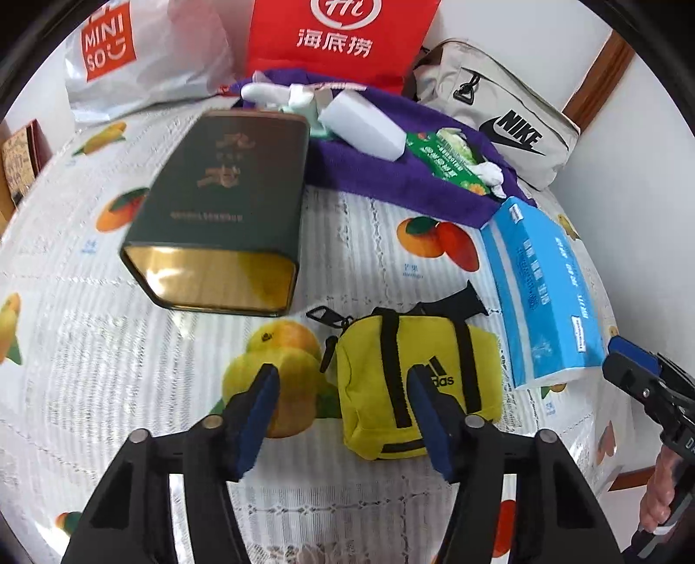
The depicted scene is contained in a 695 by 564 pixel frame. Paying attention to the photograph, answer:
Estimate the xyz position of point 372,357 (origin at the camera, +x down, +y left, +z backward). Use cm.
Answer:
(2.7, -1.4, -12.7)

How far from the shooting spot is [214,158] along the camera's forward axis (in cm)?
10.5

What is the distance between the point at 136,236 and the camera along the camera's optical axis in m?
0.080

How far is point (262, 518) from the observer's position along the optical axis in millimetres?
95

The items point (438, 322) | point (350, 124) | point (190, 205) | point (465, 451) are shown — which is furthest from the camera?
point (350, 124)

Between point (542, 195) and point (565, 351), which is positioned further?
point (542, 195)

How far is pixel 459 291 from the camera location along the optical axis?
0.193m

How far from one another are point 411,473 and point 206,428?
113mm

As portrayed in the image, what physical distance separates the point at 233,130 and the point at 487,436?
182mm

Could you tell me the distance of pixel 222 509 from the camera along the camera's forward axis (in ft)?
0.138

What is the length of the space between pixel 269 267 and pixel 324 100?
0.193m

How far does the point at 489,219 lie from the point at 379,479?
23.9cm

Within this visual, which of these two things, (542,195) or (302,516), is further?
(542,195)

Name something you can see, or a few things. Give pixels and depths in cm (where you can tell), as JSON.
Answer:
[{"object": "dark green tin", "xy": [226, 208], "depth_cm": 9.5}, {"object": "table", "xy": [369, 242], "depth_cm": 18.9}, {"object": "Miniso bag", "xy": [143, 47]}]

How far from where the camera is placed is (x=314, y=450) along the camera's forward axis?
0.118 m

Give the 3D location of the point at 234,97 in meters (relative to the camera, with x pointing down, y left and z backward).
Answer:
(-0.265, 0.141, -0.250)

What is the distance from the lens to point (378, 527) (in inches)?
4.11

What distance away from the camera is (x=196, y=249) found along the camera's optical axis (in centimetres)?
8.6
